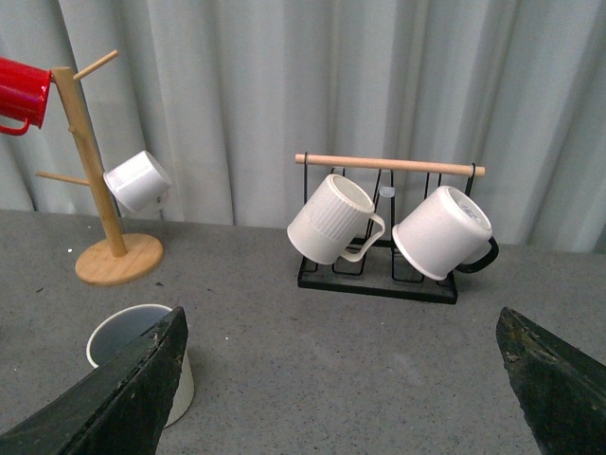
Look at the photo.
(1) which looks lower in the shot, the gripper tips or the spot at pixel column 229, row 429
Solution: In the shot, the spot at pixel column 229, row 429 appears lower than the gripper tips.
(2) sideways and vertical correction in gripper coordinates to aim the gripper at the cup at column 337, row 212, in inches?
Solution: It's 1.3 in right and 5.6 in down.
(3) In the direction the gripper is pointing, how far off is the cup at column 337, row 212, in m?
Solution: 0.339 m from the fingertips.
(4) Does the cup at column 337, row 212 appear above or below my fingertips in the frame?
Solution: In the frame, the cup at column 337, row 212 is above the fingertips.
